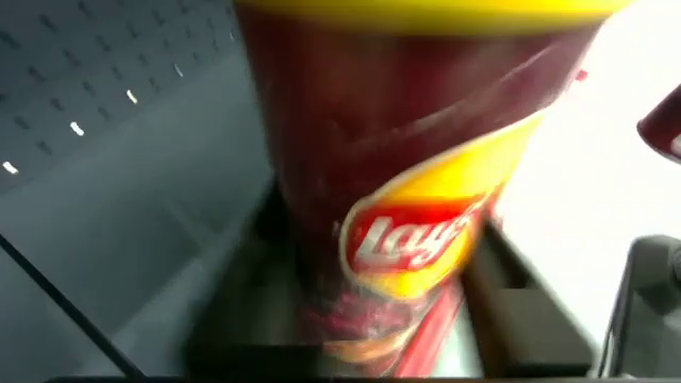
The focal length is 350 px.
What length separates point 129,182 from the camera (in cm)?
26.4

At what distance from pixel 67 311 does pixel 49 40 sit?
0.180 m

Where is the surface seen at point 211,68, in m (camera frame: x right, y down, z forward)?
(-0.129, -0.130, 0.351)

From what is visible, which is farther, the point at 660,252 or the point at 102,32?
the point at 660,252

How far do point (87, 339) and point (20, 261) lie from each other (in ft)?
0.250

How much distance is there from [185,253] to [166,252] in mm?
13

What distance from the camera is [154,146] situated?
0.938 feet

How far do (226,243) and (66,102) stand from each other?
16.6 centimetres

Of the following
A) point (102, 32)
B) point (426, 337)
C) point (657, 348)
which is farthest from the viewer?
point (657, 348)

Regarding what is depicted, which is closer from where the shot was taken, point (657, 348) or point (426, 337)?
point (426, 337)

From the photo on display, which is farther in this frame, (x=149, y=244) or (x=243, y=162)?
(x=243, y=162)

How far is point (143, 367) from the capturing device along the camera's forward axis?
0.633 feet

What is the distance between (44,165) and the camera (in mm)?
269

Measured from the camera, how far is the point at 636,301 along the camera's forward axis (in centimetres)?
41.4

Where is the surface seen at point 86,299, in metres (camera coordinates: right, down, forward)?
(-0.153, 0.061, 0.213)

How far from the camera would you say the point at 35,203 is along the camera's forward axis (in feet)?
0.817

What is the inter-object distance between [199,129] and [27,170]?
12.5cm

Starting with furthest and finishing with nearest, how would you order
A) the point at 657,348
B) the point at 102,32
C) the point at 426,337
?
1. the point at 657,348
2. the point at 102,32
3. the point at 426,337

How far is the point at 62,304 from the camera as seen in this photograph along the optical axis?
8.31 inches

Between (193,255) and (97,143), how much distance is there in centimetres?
13.9

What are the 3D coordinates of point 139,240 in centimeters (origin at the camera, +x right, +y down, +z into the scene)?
(-13.5, 2.9, 23.7)

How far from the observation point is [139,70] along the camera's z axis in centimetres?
30.1

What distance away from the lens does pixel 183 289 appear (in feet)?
0.721
